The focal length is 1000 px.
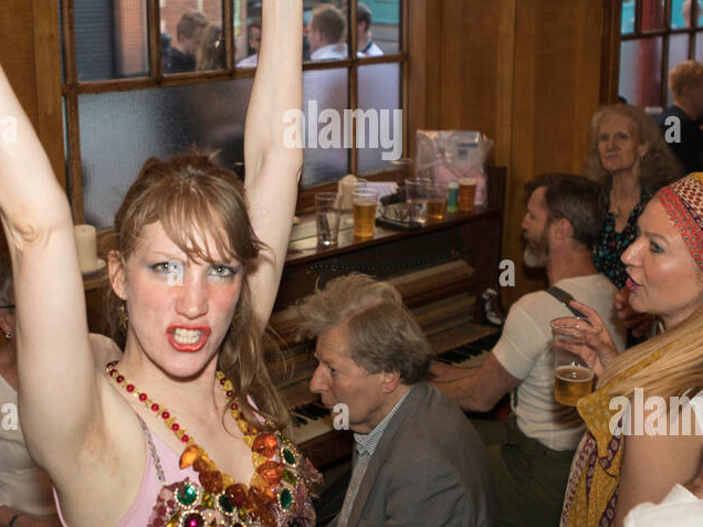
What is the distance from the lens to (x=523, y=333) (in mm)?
3052

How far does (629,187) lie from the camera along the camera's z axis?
406 cm

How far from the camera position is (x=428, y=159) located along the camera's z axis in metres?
4.75

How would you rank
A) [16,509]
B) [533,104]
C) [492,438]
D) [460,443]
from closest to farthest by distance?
1. [460,443]
2. [16,509]
3. [492,438]
4. [533,104]

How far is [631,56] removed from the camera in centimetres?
528

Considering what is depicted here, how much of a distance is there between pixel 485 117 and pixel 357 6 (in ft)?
2.72

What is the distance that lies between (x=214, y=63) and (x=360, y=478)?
226 cm

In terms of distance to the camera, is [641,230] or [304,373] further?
[304,373]

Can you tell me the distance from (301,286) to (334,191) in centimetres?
76

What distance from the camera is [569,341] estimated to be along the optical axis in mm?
2239

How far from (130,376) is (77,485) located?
219mm

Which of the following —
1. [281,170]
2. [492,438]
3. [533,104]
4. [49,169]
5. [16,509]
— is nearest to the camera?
[49,169]

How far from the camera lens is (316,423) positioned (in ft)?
12.1

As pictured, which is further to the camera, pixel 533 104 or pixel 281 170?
pixel 533 104

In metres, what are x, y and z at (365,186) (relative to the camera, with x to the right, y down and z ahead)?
(0.06, -0.34, 4.32)

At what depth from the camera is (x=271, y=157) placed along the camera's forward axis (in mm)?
1518

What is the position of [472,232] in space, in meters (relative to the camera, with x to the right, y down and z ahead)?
(0.57, -0.15, 4.68)

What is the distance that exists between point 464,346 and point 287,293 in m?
0.91

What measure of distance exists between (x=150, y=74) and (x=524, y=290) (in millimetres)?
2071

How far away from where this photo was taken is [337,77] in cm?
469

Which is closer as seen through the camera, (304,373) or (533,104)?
(304,373)

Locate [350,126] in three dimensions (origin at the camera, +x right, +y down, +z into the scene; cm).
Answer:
(0, -67, 480)

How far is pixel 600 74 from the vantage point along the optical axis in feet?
14.6
